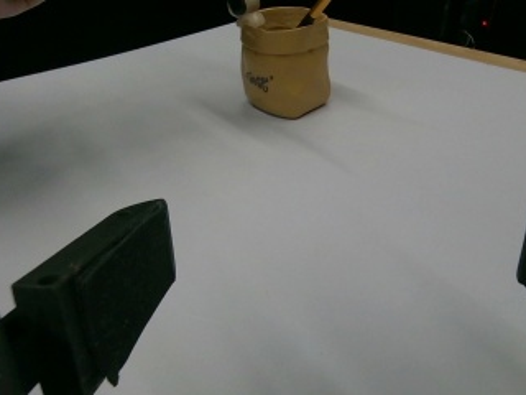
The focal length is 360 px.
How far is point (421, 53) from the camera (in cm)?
43.5
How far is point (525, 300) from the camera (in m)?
0.17
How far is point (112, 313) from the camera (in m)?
0.07
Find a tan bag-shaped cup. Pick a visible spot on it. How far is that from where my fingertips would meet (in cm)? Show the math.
Where the fingertips would meet: at (341, 218), depth: about 11.2 cm
Tan bag-shaped cup: at (283, 48), depth: about 28.2 cm
Forward = object depth - fingertip depth = 28.2 - 11.2 = 17.0 cm
Right of the fingertips: about -3.2 cm
Down from the fingertips: about -12.4 cm
Straight-line distance = sqrt(forward^2 + right^2 + down^2) = sqrt(17.0^2 + (-3.2)^2 + (-12.4)^2) = 21.3 cm
